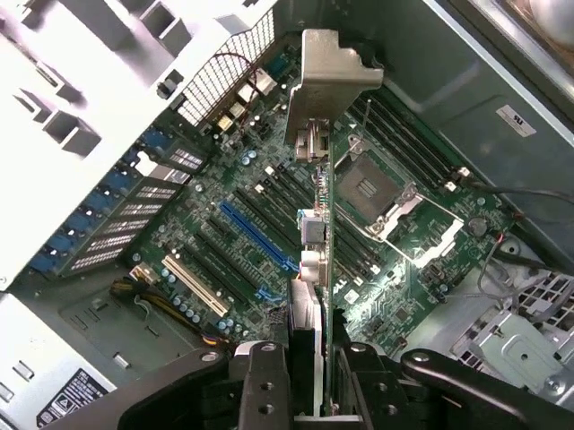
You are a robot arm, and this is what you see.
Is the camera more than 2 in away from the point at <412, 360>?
yes
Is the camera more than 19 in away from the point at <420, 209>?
no
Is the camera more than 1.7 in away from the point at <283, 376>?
yes
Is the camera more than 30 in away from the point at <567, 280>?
no
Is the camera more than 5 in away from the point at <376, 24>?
yes
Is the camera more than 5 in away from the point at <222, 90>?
yes
